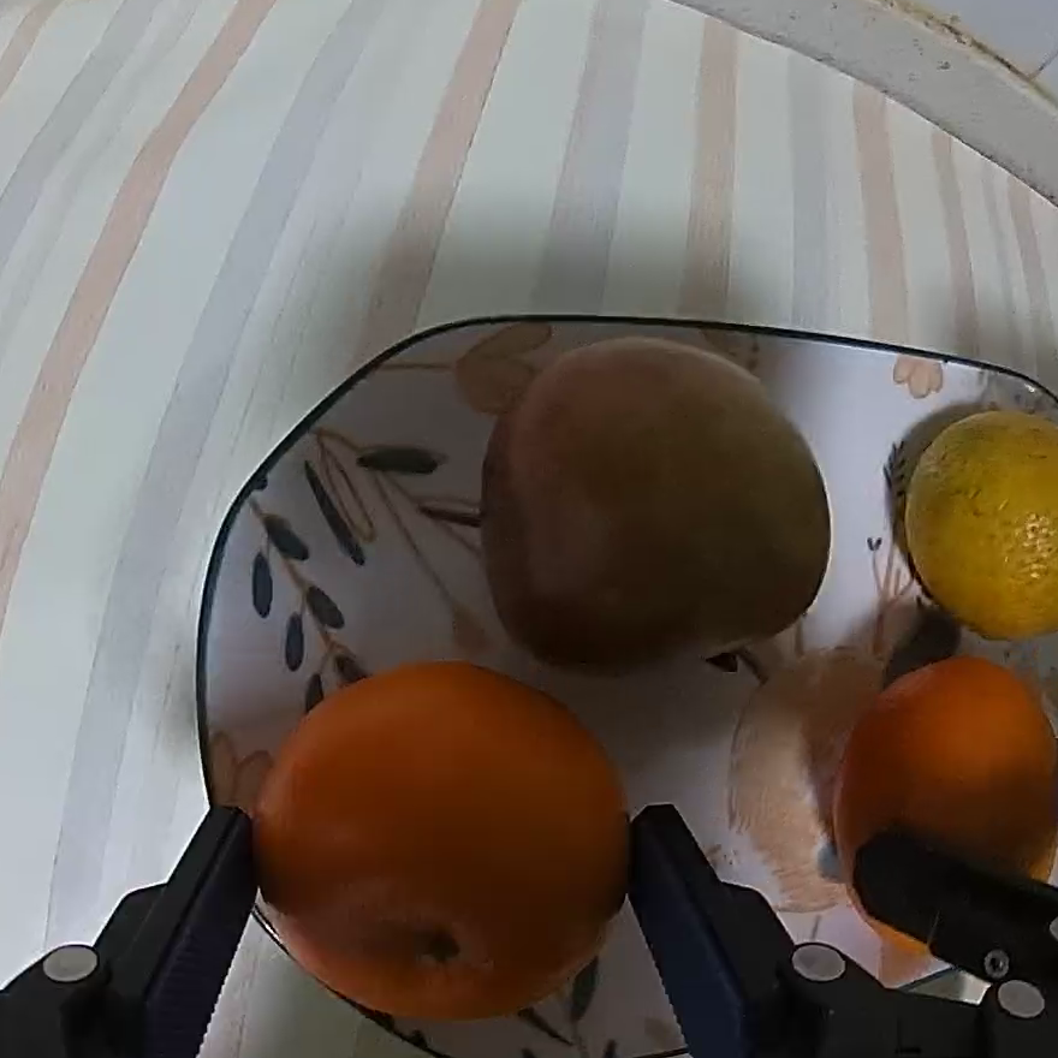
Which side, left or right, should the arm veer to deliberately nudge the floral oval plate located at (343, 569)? left
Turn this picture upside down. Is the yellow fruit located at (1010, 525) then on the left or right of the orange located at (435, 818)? left
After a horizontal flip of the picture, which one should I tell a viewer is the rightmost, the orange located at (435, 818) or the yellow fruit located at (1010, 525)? the orange
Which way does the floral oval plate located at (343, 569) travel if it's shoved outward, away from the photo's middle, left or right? left
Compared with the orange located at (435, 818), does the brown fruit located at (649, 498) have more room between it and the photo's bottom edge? yes
